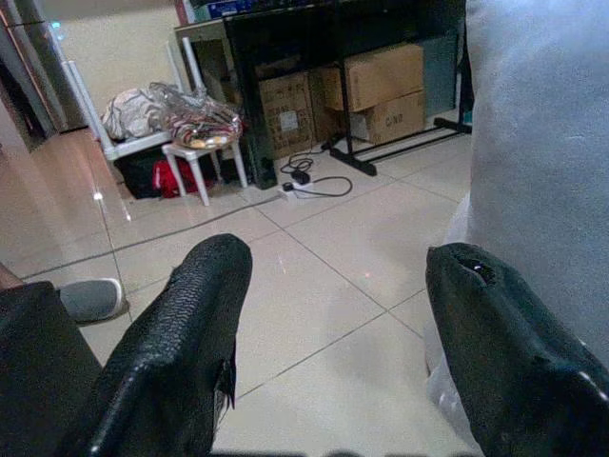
Of pixel (592,225) and the white stool near (177,143), the one farther from the camera is the white stool near (177,143).
Of pixel (593,162) and pixel (254,388), the one farther from the camera is pixel (254,388).
Of pixel (560,23) and pixel (108,281), the one farther from the camera is pixel (108,281).
